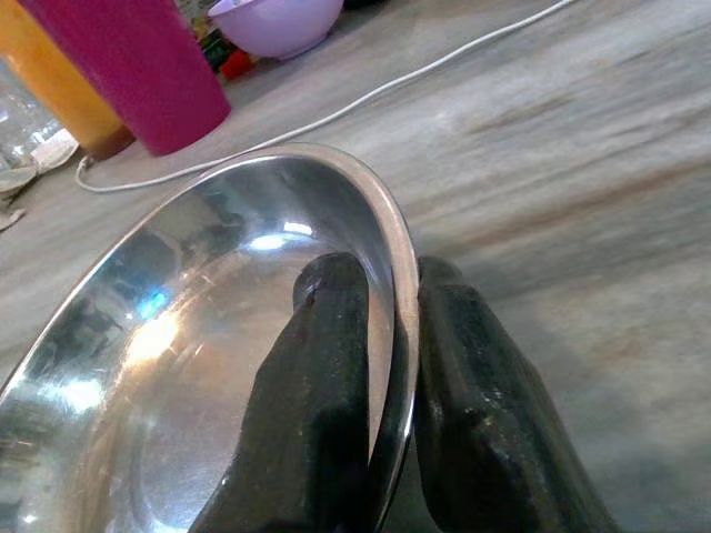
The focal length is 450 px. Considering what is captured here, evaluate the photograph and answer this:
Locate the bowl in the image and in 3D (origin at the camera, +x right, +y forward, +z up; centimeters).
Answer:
[188, 366], at (-6.0, 16.0, -3.8)

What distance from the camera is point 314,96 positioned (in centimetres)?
30.5

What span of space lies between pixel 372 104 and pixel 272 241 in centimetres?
12.0

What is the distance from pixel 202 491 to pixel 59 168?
48.4cm

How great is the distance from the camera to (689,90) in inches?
5.77

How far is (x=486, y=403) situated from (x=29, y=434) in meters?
0.17

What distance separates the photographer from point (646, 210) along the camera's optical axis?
4.67 inches

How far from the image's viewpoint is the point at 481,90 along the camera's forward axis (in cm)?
20.8

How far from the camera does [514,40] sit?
0.765 ft

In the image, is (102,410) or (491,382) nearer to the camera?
(491,382)

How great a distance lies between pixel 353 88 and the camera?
283mm

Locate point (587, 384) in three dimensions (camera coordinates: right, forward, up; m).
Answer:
(0.047, 0.092, -0.026)

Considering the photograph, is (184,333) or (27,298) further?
(27,298)

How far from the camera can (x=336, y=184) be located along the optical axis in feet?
0.44

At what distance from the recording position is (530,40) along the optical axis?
0.741 ft

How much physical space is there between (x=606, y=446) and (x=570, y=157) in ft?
0.32

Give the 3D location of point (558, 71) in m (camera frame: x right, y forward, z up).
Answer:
(0.086, 0.191, 0.080)

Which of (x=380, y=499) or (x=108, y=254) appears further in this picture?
(x=108, y=254)
